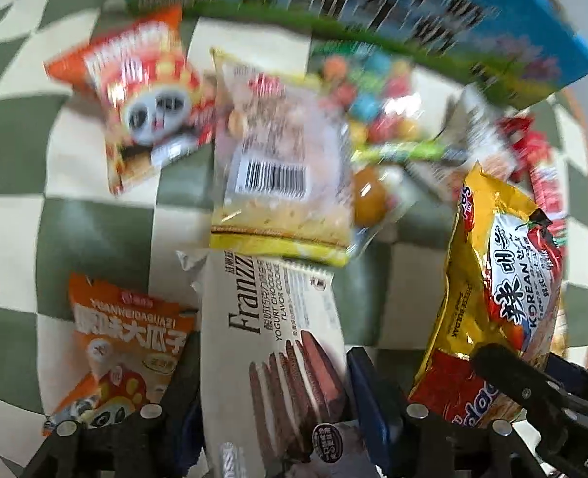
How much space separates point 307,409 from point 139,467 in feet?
0.168

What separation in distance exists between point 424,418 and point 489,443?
0.071 feet

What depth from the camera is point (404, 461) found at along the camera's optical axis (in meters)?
0.058

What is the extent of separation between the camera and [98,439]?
2.08 inches

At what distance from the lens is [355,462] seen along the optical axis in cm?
6.9

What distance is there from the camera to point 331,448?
0.234ft

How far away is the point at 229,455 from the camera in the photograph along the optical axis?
0.060m

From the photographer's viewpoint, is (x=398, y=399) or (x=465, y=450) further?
(x=398, y=399)

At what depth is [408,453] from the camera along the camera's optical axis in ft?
0.195

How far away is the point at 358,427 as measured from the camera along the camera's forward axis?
3.14 inches

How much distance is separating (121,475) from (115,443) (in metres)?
0.012

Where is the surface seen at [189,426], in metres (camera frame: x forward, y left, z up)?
(0.064, 0.028, -0.049)

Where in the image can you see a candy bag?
(373, 100)

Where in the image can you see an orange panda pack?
(144, 95)

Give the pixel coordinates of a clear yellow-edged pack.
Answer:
(280,173)

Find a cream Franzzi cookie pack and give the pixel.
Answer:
[280, 373]

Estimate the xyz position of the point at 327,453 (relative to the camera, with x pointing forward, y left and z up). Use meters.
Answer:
(0.070, -0.010, -0.061)

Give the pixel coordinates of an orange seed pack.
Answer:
[124,349]

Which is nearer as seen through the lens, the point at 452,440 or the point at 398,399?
the point at 452,440

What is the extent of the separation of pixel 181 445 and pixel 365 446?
2.18 inches

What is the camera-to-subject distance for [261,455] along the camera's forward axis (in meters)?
0.062
